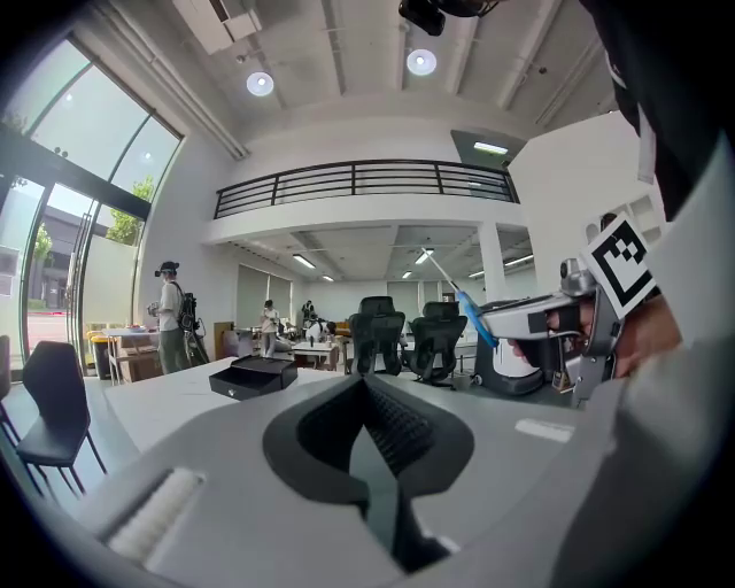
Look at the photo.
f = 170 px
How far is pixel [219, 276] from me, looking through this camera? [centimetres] 334.9 centimetres
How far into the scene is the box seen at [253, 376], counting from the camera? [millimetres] 580 millimetres
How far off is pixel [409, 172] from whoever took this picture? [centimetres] 274.6 centimetres
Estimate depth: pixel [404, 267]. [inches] 229.5 inches
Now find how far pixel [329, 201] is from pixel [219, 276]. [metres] 3.074 metres
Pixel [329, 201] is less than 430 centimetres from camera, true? yes
